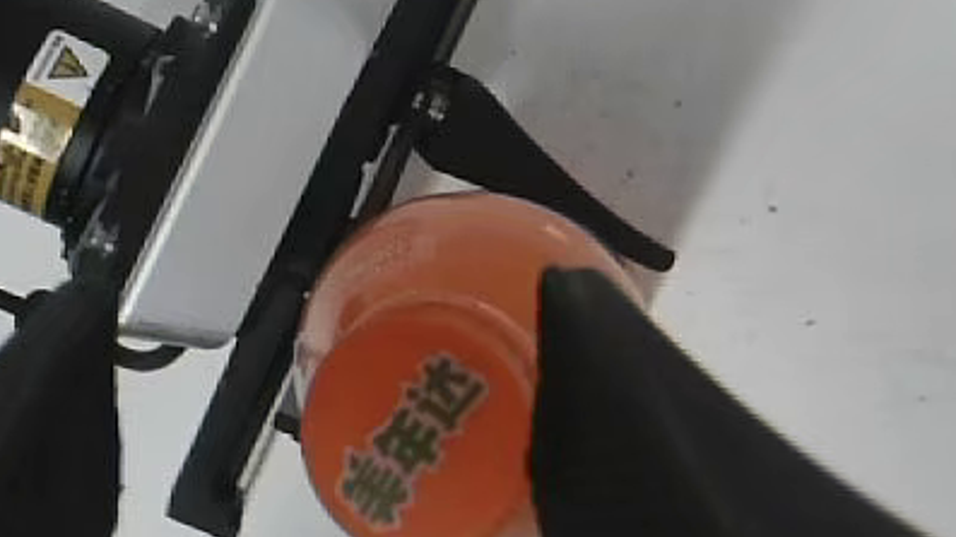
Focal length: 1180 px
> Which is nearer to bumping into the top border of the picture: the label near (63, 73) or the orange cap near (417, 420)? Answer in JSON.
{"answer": "the label"}
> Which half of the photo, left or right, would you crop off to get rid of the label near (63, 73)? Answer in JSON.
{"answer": "left"}
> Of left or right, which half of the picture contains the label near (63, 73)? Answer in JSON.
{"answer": "left"}
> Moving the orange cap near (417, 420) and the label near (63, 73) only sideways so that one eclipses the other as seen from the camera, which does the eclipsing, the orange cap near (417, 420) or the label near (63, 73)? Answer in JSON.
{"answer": "the orange cap"}
